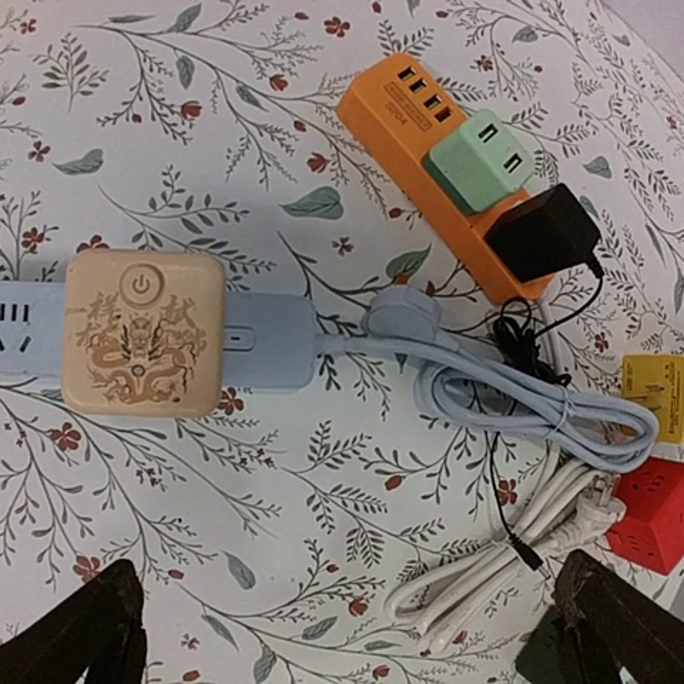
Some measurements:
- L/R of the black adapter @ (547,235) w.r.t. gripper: Right
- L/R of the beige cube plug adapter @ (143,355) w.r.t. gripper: Left
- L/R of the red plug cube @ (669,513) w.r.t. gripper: Right
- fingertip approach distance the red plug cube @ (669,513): 12 centimetres
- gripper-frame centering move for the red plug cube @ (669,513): 21 centimetres right, then 12 centimetres down
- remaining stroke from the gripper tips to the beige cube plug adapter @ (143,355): 7 centimetres
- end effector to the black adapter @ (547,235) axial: 15 centimetres
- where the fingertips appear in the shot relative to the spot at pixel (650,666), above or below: Above
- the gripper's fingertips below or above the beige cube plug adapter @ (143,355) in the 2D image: Below
